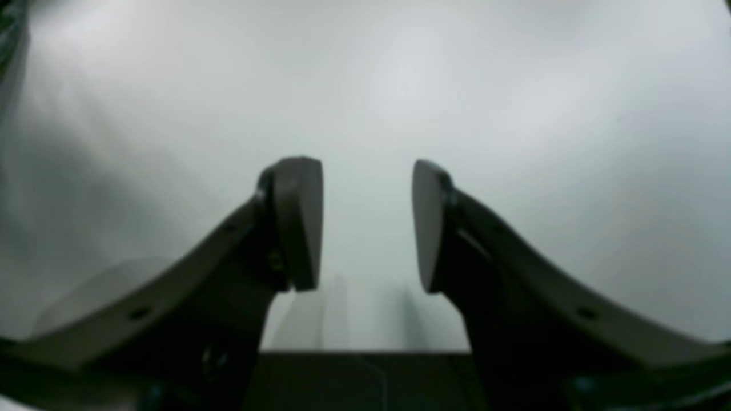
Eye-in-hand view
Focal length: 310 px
Is the spot at pixel <164, 280> farther from the camera than the spot at pixel <74, 194>?
no
How far back from the lens is the spot at pixel <661, 77>?
26.0 centimetres
How far is the spot at pixel <471, 217> from me, looking through this camera?
8.1 centimetres
depth from camera for the spot at pixel <468, 191>
21.0 centimetres
Does the spot at pixel <37, 111> lie beyond 9.2 centimetres of the camera?
yes
For the log: distance between the spot at pixel <164, 280> and the spot at pixel <471, 217>?
7.1 centimetres
Compute the depth of the spot at pixel <635, 185> in camera coordinates.
24.5 centimetres
